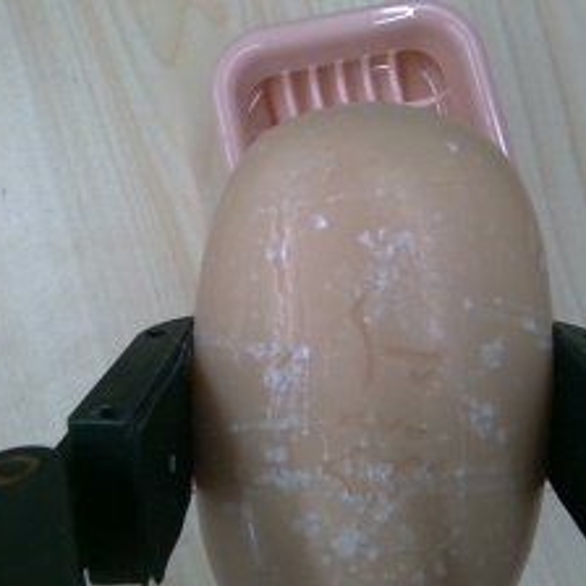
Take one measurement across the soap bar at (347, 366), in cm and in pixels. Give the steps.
Actual span ~ 5.1 cm
Edges: (194, 366), (550, 366)
Span in pixels = 550 - 194 = 356 px
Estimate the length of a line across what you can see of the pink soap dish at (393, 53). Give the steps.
Actual span ~ 8.2 cm
Edges: (212, 89), (487, 75)
Span in pixels = sqrt((487 - 212)**2 + (89 - 75)**2) = 275 px
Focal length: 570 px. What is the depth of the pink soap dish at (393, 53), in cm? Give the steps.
Depth = focal length * actual span / span in pixels = 570 * 8.2 / 275 = 17.0 cm
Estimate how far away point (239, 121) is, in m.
0.166
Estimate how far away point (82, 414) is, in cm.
6.6
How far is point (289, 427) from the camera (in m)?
0.074
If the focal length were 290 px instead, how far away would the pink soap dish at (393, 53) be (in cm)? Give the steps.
Depth = focal length * actual span / span in pixels = 290 * 8.2 / 275 = 8.6 cm
